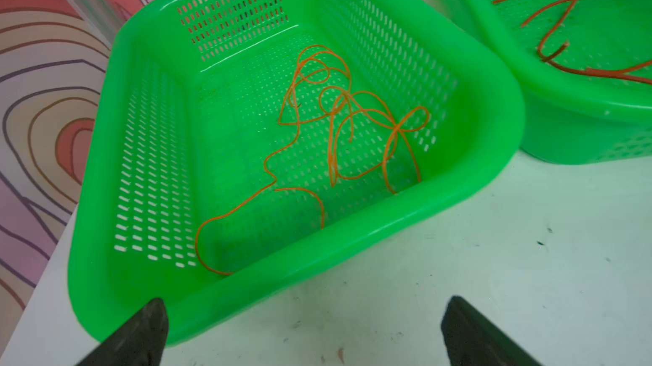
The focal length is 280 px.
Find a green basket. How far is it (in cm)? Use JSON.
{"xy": [206, 51], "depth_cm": 38.8}
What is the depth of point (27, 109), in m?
0.35
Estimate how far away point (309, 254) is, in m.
0.13
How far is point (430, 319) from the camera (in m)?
0.18
